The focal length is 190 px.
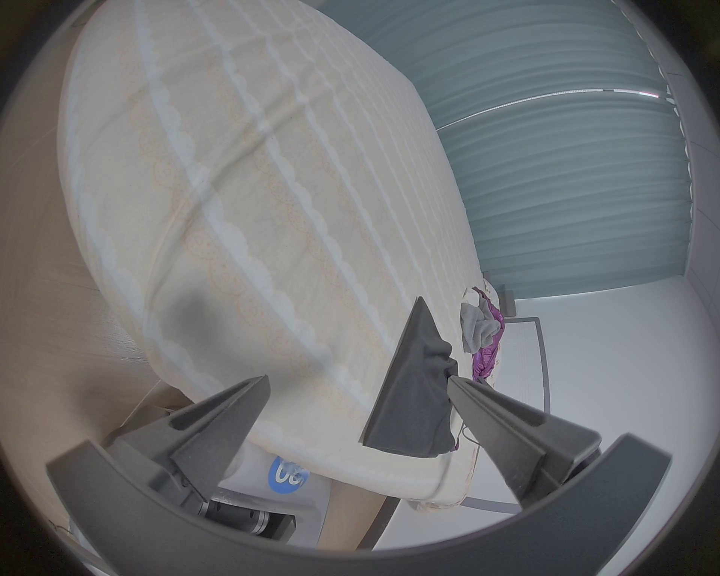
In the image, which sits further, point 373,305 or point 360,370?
point 373,305

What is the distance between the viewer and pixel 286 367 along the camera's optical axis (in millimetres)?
135

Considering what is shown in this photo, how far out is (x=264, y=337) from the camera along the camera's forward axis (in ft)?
0.411

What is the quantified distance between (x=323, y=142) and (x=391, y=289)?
0.660 feet

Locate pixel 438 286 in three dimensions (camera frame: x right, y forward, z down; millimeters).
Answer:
(181, 423, -5)

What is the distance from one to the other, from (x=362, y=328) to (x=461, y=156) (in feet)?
5.276

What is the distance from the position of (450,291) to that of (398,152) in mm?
372

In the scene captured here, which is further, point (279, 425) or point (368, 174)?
point (368, 174)

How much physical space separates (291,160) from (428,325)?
293 millimetres

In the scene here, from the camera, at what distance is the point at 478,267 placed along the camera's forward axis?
122.1cm

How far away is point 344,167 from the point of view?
8.30 inches

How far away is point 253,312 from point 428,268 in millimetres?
340

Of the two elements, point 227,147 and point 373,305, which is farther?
point 373,305

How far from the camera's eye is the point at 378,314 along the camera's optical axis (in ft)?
0.761

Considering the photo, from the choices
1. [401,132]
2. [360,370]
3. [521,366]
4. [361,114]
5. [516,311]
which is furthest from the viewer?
[516,311]

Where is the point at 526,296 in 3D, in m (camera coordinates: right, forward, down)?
(1.691, 1.593, 0.075)

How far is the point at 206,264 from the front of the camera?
0.100 metres

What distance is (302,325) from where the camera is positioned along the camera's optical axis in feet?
0.495

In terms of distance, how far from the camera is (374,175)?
26.3 centimetres

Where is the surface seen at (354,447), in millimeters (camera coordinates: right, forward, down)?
(-5, 177, 174)

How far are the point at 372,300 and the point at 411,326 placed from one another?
94 millimetres

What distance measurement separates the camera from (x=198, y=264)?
0.315 feet

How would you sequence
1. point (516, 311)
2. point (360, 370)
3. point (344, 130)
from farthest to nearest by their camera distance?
point (516, 311), point (344, 130), point (360, 370)
